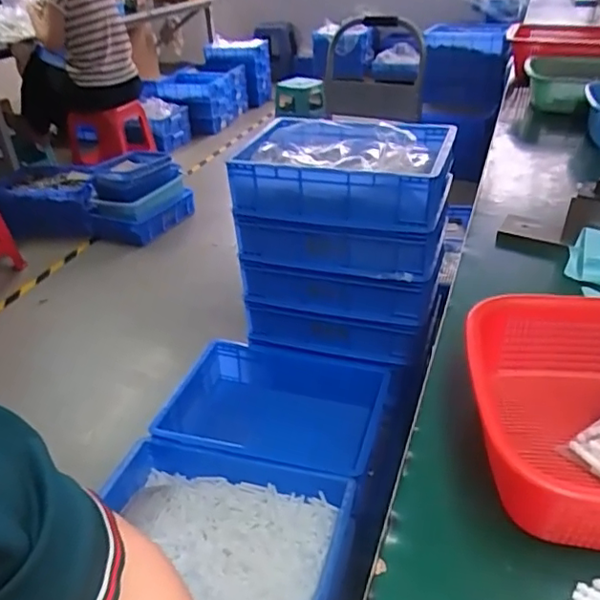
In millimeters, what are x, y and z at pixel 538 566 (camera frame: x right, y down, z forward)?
(149, 166, 359)

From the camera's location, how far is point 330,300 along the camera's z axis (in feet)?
3.88

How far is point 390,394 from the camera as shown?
4.039ft

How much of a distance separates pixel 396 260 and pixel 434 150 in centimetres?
26.0

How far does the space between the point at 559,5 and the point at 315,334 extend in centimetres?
164.4

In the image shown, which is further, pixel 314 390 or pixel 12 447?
pixel 314 390

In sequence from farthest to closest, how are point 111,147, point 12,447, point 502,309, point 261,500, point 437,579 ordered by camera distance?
point 111,147
point 261,500
point 502,309
point 437,579
point 12,447

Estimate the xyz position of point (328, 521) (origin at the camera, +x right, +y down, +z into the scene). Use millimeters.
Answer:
(47, 366, 951)

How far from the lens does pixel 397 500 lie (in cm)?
39.8

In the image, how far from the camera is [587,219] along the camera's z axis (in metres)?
0.65

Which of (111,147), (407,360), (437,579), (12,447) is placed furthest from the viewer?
(111,147)

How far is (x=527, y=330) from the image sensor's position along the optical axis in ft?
1.57

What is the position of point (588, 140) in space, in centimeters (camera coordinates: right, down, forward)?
(50.8, -28.1, 101.5)

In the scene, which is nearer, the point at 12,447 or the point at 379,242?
the point at 12,447

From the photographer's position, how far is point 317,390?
4.147 feet

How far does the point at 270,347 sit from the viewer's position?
4.207 ft

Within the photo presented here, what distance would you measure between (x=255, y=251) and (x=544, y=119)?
24.88 inches

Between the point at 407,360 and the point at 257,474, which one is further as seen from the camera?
the point at 407,360

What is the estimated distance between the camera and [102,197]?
2.35 m

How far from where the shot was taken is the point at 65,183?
2.41 meters

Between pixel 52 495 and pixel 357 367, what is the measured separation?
99.4cm

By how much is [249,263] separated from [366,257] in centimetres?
25.7

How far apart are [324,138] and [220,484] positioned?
763mm
